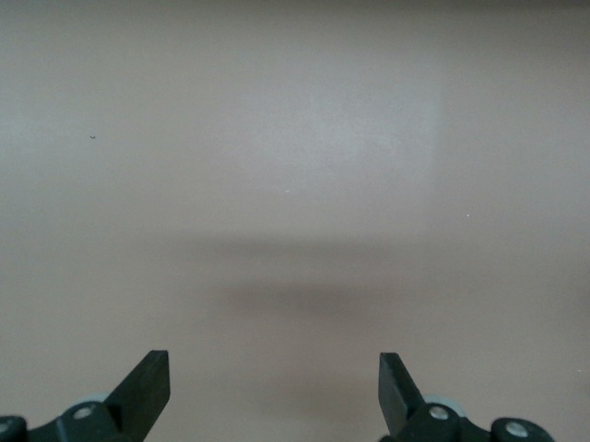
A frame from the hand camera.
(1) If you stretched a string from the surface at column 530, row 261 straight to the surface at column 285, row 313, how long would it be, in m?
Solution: Around 0.384 m
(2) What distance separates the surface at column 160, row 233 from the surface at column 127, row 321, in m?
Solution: Around 0.161 m
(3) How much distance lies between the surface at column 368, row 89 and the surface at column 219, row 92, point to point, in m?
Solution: Around 0.217 m
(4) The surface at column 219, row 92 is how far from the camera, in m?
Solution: Around 0.525 m
